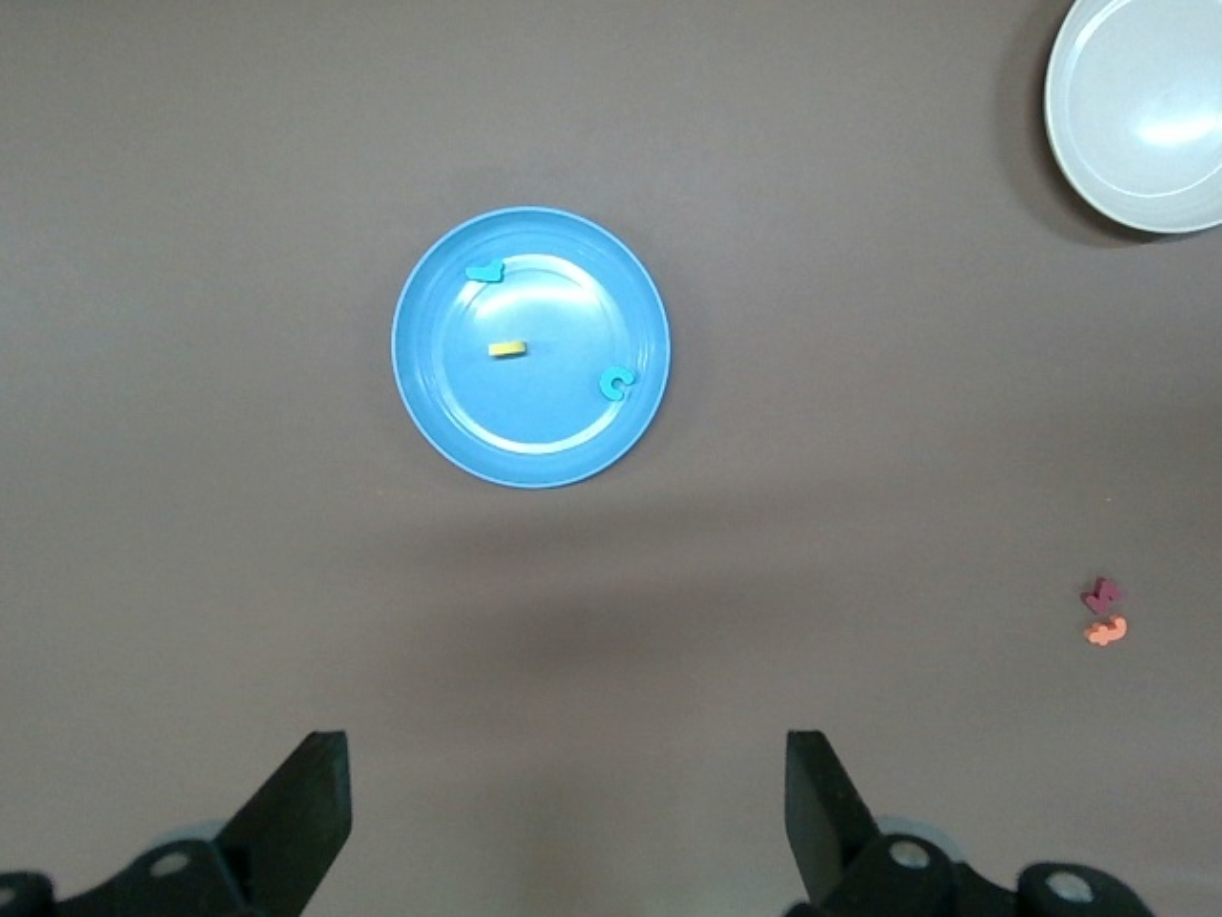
Measure the straight-line distance from the beige-white plate at (1146, 107) to the blue plate at (545, 432).
1: 116.5 cm
2: 75.9 cm
3: 49.4 cm
4: 178.8 cm
Answer: 3
Determine the physical width of the blue plate at (545, 432).
1: 31.3 cm
2: 19.9 cm
3: 49.4 cm
4: 12.6 cm
Answer: 2
